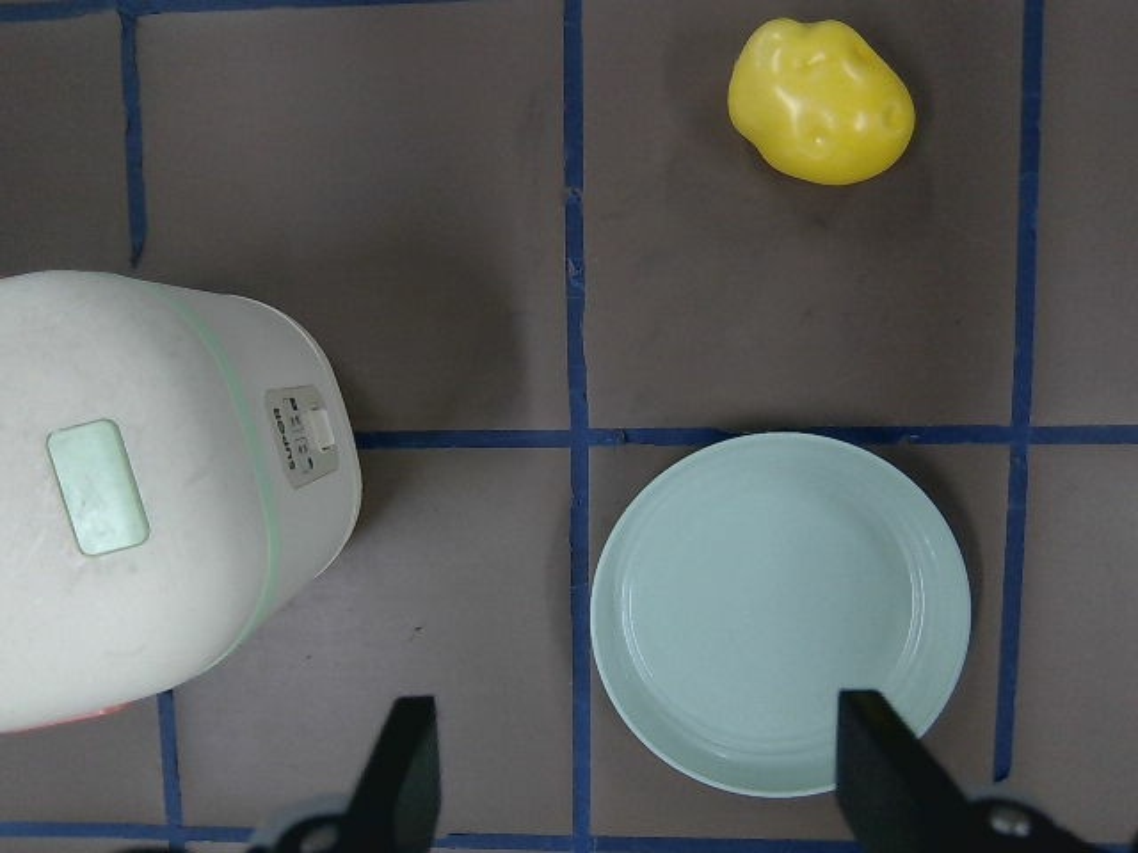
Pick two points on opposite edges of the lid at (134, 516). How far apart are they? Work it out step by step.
Real span ≈ 15.3 cm
Edge pixels: (134, 281), (134, 697)
Span in pixels = 697 − 281 = 416 px
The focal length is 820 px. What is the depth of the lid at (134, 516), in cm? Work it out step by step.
Distance = focal length × real span ÷ span in pixels = 820 × 15.3 ÷ 416 = 30.2 cm
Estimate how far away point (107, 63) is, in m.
0.454
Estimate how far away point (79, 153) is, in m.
0.460
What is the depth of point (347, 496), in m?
0.415
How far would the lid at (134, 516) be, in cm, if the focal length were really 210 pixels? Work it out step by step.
Distance = focal length × real span ÷ span in pixels = 210 × 15.3 ÷ 416 = 7.7 cm
